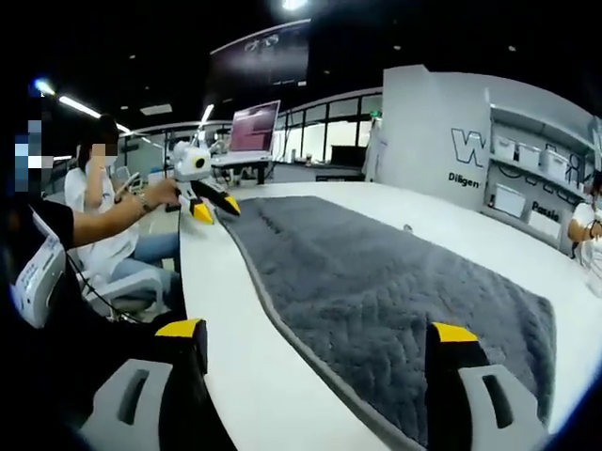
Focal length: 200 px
### How far would I have to move to get from the point at (407, 110) to the point at (459, 184) in a straight line? [feet] Reply in plain English.
Best guess: 4.3 ft.

### Please estimate how far the point at (293, 134) lies from the point at (176, 127). [feet] Reply in plain English.
They're about 13.4 ft apart.

### How far away does the point at (440, 164) sit from the point where this was shot? [feet] Reply in plain English.
Maybe 7.2 ft.

### quick check: the point at (407, 110) or the point at (384, 240) closer to cam? Reply in plain English.
It's the point at (384, 240).

### The point at (176, 127) or the point at (455, 222), farther from camera? Reply in plain English.
The more distant is the point at (176, 127).

### Which is farther away in this picture, the point at (459, 184) or the point at (293, 134)? Reply in plain English.
Farther: the point at (293, 134)

